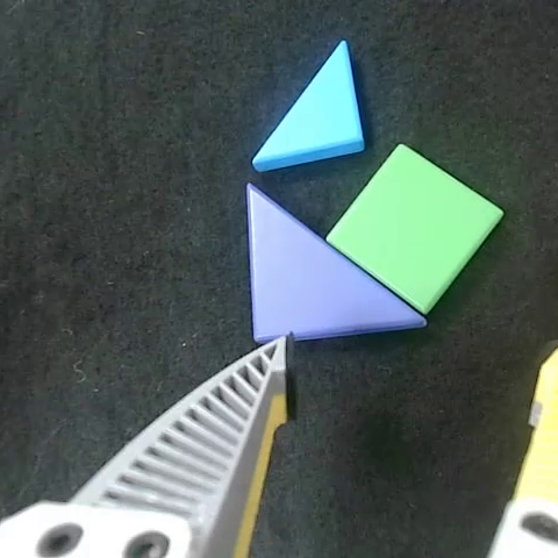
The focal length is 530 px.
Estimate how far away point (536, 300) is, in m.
0.141
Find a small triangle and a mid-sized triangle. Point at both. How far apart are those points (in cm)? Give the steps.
Small triangle: at (317, 116), depth ≈ 15.5 cm
Mid-sized triangle: at (308, 280), depth ≈ 14.2 cm
Gap across the image ≈ 4.8 cm
Depth gap = 15.5 - 14.2 = 1.3 cm
Total distance = sqrt(gap across the image^2 + depth gap^2) = sqrt(4.8^2 + 1.3^2) = 5.0 cm
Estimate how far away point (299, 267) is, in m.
0.143
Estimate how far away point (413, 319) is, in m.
0.135
